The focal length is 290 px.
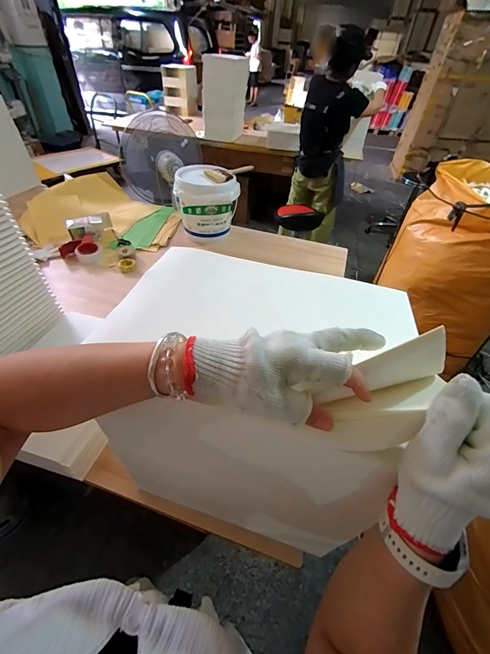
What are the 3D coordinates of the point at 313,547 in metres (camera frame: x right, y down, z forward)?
(0.112, 0.361, 0.475)

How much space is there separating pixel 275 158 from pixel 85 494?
8.635 feet

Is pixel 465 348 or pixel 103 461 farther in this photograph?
pixel 465 348

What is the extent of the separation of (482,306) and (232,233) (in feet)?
4.15

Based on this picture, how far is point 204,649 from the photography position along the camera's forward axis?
9.96 inches

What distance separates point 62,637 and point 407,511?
10.97 inches

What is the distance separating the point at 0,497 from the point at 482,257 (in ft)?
7.27

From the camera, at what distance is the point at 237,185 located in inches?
47.51

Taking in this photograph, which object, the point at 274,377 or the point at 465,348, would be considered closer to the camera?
the point at 274,377

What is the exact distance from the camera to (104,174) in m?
1.39

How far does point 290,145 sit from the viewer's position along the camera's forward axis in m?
2.34

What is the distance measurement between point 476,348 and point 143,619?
185.4 cm

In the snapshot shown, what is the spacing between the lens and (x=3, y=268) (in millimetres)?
679

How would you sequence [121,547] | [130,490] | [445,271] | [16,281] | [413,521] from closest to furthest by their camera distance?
[413,521]
[130,490]
[16,281]
[121,547]
[445,271]

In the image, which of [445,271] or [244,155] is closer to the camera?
[445,271]

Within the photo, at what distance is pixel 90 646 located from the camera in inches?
8.71

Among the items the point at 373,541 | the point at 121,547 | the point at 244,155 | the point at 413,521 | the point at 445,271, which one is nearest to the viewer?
the point at 413,521

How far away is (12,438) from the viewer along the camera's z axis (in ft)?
0.82

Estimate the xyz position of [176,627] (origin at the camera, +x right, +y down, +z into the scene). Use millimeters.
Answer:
(-62, 275, 265)

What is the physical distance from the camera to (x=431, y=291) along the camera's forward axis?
1.51 m

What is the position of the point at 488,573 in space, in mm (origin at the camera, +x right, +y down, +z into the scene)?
(704, 713, 839)

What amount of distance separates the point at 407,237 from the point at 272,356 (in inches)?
66.68

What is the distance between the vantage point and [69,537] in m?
1.17
